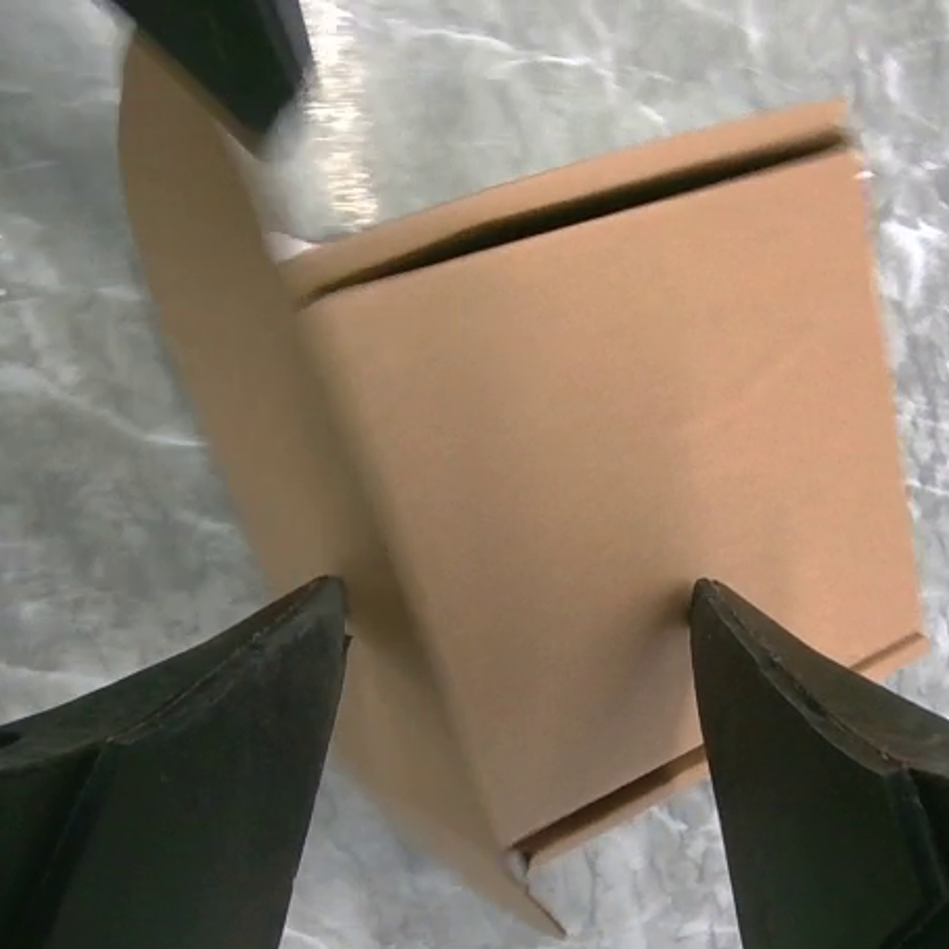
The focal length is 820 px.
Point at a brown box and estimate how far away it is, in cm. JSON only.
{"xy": [540, 402], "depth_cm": 13.0}
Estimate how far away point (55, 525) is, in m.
0.17
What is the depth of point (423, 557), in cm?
12.7
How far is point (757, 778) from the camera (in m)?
0.10
